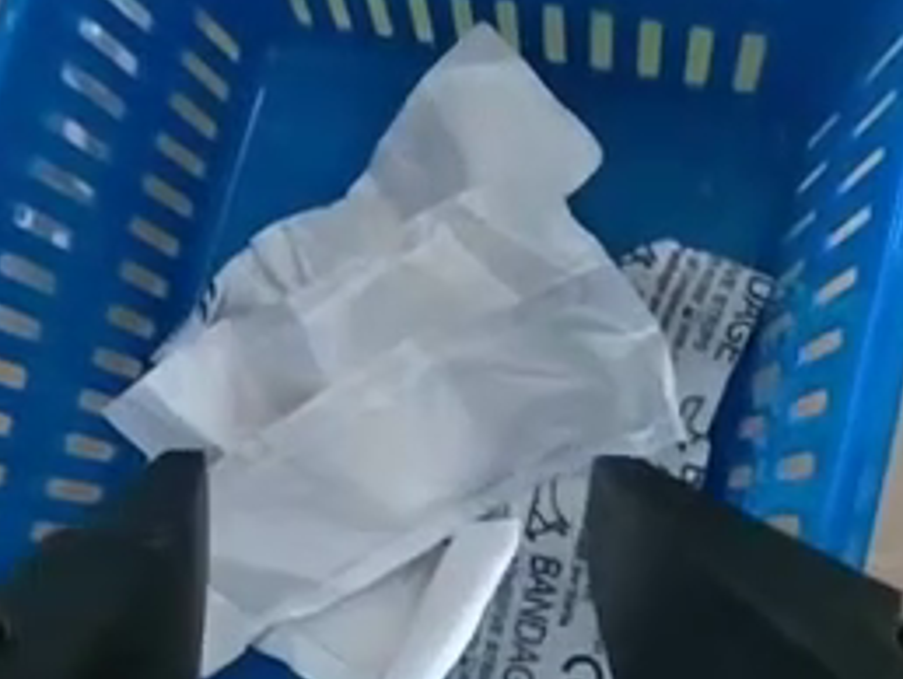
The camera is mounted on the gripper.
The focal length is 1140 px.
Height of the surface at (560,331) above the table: 2.7 cm
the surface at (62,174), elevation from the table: 3.8 cm
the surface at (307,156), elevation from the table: 0.0 cm
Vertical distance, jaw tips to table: 6.4 cm
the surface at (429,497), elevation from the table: 1.7 cm
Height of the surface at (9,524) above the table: 2.4 cm
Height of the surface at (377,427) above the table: 2.1 cm
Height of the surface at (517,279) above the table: 2.4 cm
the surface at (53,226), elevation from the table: 3.6 cm
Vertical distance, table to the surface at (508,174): 1.8 cm
